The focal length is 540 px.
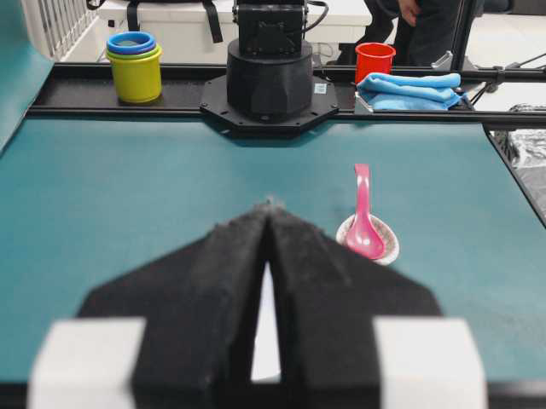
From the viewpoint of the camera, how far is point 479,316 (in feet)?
1.603

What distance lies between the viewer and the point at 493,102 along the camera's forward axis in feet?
3.211

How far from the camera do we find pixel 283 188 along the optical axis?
0.638 meters

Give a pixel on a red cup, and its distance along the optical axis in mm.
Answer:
[374, 60], 846 mm

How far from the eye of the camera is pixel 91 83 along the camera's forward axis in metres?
0.860

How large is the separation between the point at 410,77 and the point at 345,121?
14.9 centimetres

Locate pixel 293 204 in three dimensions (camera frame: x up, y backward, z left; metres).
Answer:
(-0.004, -0.612, -0.034)

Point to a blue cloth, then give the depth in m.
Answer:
(409, 89), 0.814 m

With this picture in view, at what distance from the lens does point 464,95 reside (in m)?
0.867

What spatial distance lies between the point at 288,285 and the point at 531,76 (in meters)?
1.024

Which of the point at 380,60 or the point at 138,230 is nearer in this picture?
the point at 138,230

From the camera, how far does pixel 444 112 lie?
0.800 metres

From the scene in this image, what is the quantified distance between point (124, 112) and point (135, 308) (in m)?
0.734

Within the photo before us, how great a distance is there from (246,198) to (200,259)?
538 millimetres

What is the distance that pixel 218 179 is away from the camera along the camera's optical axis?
2.136 ft

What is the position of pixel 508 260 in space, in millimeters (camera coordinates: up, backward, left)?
(-61, -552, -250)

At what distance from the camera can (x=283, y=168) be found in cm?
67.7

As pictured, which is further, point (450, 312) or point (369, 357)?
point (450, 312)
